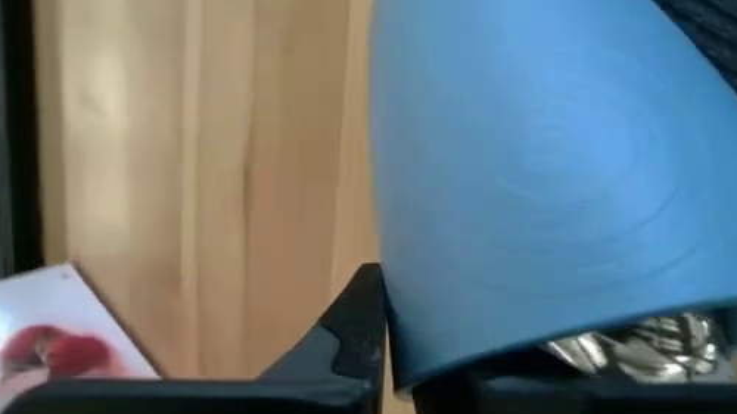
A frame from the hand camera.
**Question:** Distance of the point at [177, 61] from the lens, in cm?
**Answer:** About 21.9 cm

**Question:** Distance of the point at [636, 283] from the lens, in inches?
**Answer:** About 2.5 in

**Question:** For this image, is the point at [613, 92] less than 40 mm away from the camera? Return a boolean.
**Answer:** False

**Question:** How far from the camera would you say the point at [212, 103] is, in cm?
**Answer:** About 21.2 cm

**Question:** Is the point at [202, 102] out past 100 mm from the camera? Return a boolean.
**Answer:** True

